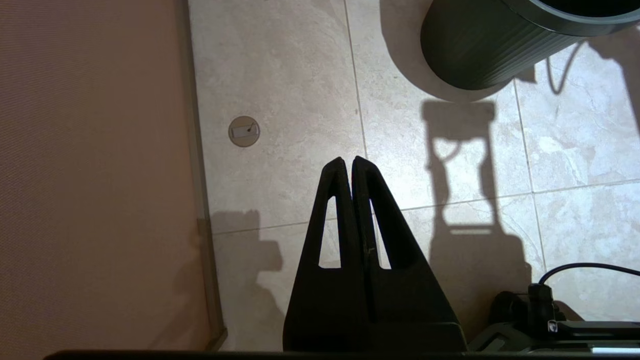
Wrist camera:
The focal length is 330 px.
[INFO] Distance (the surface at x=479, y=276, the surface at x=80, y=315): 0.607 metres
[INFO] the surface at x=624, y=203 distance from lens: 0.631 metres
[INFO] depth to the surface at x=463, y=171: 0.633 metres
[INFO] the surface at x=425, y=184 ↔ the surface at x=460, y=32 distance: 0.264 metres
